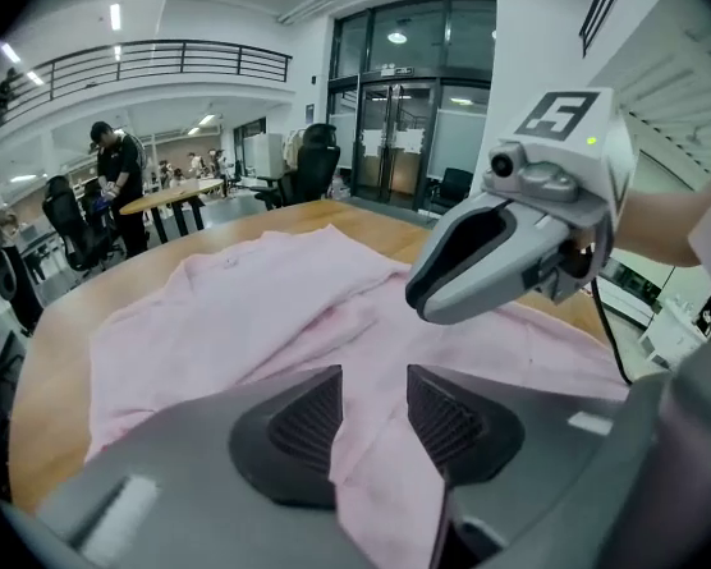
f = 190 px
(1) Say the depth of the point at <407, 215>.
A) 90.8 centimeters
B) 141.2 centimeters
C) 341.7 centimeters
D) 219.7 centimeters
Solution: C
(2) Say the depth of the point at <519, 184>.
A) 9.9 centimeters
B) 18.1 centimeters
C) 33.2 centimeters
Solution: A
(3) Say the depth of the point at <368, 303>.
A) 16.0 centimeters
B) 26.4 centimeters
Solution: B
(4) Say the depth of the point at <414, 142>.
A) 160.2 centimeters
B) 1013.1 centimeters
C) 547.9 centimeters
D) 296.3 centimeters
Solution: D
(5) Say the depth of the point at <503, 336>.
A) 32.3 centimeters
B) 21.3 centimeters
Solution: B
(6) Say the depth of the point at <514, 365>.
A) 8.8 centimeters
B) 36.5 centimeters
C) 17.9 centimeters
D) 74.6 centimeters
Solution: C
